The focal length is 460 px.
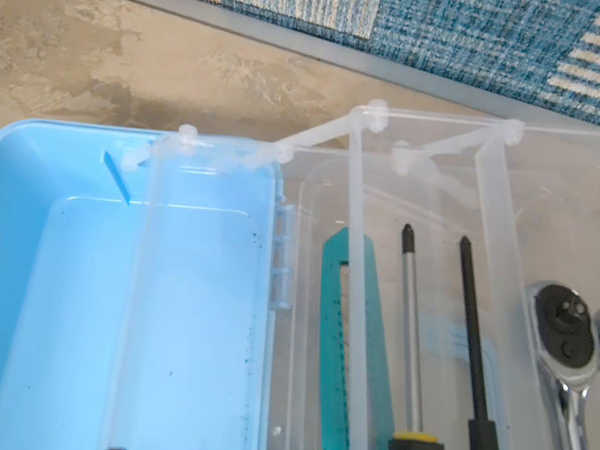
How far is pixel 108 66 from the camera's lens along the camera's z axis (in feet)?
1.130

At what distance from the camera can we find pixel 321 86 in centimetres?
35.3

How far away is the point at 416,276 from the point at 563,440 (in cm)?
6.8

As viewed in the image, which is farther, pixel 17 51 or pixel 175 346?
pixel 17 51

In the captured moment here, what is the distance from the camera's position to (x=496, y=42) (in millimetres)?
358

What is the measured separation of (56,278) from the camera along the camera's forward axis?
279 millimetres

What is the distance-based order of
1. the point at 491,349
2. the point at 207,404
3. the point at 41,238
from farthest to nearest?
the point at 41,238 > the point at 207,404 > the point at 491,349

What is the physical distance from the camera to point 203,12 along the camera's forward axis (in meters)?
0.391

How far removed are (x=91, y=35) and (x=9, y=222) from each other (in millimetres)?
174

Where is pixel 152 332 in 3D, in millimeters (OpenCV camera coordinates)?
(-89, 60, 273)

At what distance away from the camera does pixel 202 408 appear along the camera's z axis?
0.852 ft

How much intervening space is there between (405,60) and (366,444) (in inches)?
12.50

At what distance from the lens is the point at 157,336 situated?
272 mm

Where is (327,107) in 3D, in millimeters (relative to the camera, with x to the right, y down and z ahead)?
(19, -82, 346)

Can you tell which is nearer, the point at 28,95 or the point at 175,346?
the point at 175,346

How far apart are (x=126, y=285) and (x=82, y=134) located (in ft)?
0.300

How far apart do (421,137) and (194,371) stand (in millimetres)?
174

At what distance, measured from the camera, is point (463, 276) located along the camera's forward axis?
18.4cm

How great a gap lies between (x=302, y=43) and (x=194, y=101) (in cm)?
10.8

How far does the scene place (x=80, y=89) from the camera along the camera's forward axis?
33.5 centimetres

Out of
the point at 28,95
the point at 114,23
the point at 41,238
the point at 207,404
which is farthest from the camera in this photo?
the point at 114,23

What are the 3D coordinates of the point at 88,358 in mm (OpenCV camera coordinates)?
(-125, 73, 264)

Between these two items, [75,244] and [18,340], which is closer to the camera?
[18,340]
